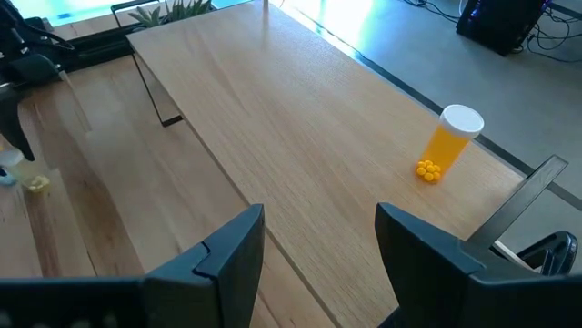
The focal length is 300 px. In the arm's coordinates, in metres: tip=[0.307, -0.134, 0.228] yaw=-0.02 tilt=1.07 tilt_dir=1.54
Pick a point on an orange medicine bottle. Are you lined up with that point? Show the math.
Orange medicine bottle: pixel (461, 123)
Where the gripper would land if lowered straight down: (309, 294)
Offset right in the image ≈ 0.096 m
Offset up in the image ≈ 0.088 m
Image right, in the arm's axes = (cos(yaw), sin(yaw)) = (cos(-0.02), sin(-0.02)) = (1.000, -0.020)
Image up, in the arm's axes = (-sin(yaw), cos(yaw)) = (0.020, 1.000)
Move = offset right × image right + offset up × image up = 0.096 × (1.000, -0.020) + 0.088 × (0.020, 1.000) = (0.098, 0.086) m
Target = tip + move = (0.307, -0.134) + (0.098, 0.086) = (0.405, -0.048) m
Distance to move = √(0.098² + 0.086²) = 0.130 m
Lined up (within 0.02 m)? 0.130 ≥ 0.02, so no
